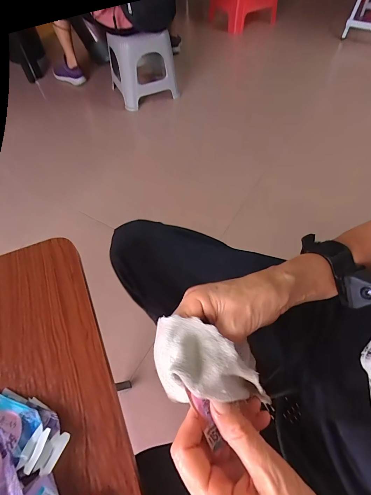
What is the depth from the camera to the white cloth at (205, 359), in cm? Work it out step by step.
Edge pixels: (153, 360), (255, 361)
Actual span parallel to the image plane ≈ 8.0 cm
Span in the image = √((255 - 153)² + (361 - 360)²) = 102 px
Focal length ≈ 270 px
Distance = focal length · actual span / span in the image = 270 · 8.0 / 102 = 21.2 cm
